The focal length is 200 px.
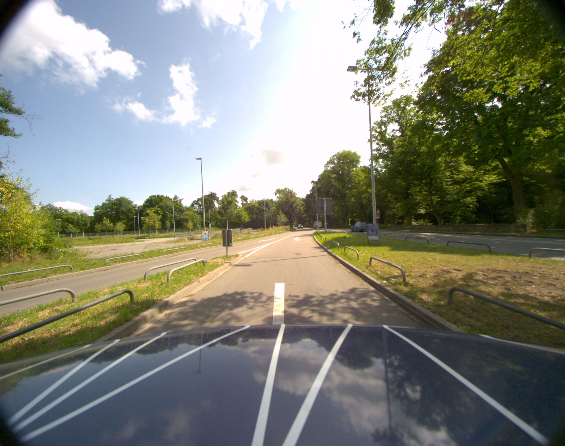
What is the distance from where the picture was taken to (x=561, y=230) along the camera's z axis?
49.0 feet

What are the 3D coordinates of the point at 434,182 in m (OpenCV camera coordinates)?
(20.24, -5.80, 26.71)

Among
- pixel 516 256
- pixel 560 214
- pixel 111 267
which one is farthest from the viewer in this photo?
pixel 560 214

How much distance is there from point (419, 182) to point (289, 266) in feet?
81.7

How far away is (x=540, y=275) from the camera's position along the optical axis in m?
4.74

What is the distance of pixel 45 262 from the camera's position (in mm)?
10976

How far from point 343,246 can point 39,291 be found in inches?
500

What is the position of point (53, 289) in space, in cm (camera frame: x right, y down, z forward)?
(-728, 204, 627)

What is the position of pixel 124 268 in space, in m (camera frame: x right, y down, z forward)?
(-7.49, 2.02, 9.33)

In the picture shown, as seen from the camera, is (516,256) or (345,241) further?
(345,241)

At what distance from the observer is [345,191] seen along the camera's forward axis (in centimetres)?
5321

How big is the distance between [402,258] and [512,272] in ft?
9.07

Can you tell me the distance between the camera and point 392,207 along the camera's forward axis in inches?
1423

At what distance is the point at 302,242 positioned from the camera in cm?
1834

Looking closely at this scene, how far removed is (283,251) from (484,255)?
8.84 m

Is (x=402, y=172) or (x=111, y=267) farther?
(x=402, y=172)

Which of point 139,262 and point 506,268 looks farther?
point 139,262

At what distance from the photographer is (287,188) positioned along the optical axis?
78.1 meters

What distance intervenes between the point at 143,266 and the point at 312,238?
15607 mm

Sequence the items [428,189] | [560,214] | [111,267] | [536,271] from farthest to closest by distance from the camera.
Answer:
1. [428,189]
2. [560,214]
3. [111,267]
4. [536,271]

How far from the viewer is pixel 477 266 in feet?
19.0

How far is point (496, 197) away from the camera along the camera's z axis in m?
25.9

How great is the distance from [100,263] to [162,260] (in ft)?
8.70
